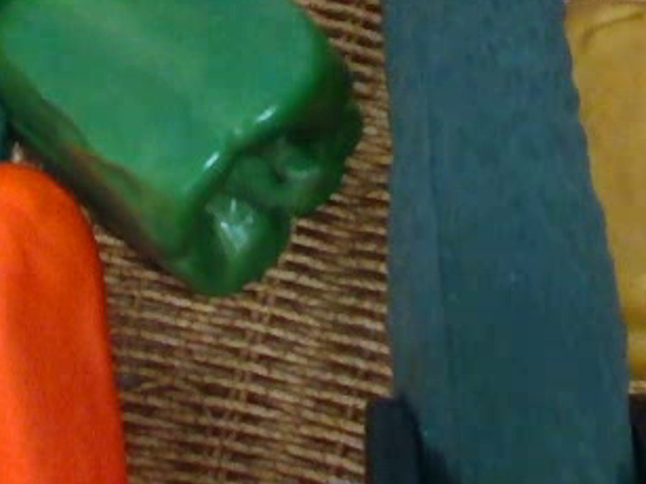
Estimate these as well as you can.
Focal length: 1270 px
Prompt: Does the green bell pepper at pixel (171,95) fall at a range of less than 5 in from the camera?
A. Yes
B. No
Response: B

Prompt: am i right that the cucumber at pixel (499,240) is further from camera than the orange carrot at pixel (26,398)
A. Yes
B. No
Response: B

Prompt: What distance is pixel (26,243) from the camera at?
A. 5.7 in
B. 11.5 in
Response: B

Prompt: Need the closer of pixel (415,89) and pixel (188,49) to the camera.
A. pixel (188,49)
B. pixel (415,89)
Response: B

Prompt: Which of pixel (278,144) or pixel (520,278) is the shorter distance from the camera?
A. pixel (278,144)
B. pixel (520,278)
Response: B

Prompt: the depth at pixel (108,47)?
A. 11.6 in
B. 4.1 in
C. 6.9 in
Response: A

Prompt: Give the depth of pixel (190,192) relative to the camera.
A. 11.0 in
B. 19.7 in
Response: A

